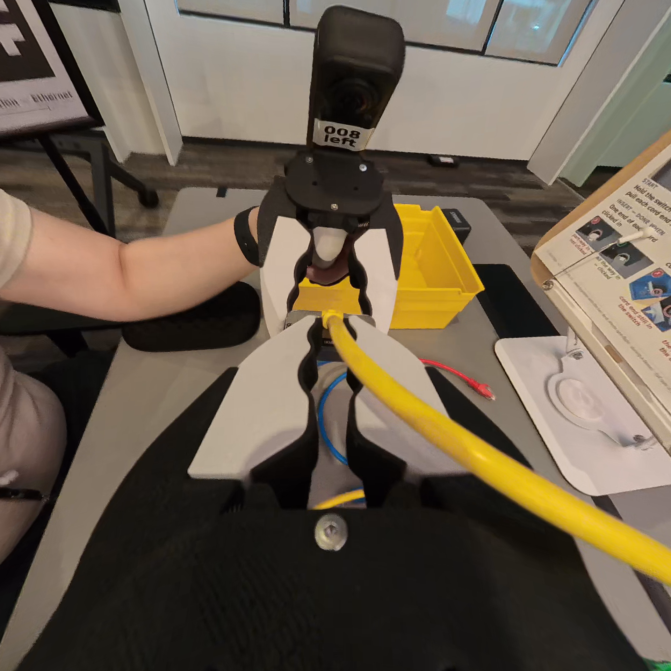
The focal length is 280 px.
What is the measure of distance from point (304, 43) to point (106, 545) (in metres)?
2.923

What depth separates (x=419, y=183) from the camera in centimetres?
243.6

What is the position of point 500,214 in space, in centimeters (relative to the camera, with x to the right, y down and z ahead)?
(132.1, -96.8, 225.7)

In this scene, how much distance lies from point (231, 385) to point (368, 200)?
0.572 feet

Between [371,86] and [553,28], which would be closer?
[371,86]

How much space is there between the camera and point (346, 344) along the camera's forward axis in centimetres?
9.2

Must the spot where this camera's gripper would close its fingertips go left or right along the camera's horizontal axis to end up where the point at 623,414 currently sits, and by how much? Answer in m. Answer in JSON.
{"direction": "right", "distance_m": 0.407}

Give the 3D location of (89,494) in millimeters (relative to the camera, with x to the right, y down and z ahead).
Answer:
(-249, 161, 285)

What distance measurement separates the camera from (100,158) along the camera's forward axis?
1.216 m

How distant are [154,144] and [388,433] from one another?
9.624 ft

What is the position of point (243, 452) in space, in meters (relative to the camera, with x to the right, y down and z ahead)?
(-0.022, 0.028, 0.068)

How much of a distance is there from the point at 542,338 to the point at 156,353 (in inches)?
23.58

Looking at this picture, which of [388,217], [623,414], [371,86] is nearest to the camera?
[371,86]

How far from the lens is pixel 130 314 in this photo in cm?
36.8

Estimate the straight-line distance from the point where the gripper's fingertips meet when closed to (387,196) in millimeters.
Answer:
128

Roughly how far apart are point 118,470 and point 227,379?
31.5 centimetres

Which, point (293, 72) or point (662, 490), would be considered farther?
point (293, 72)

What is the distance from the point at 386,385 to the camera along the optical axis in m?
0.072

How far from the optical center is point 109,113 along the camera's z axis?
1.952 meters

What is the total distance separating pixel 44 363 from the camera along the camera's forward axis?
113.1 centimetres

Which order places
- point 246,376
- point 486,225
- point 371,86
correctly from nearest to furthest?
point 246,376 < point 371,86 < point 486,225

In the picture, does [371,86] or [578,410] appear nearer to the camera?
[371,86]

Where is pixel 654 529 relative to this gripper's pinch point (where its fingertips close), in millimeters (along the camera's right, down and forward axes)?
(361, 226, 172)

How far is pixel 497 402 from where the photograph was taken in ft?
1.300

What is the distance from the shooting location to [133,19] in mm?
1657

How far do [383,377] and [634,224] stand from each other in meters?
0.386

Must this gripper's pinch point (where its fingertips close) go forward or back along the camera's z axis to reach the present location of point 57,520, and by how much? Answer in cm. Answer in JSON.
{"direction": "forward", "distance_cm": 12.4}
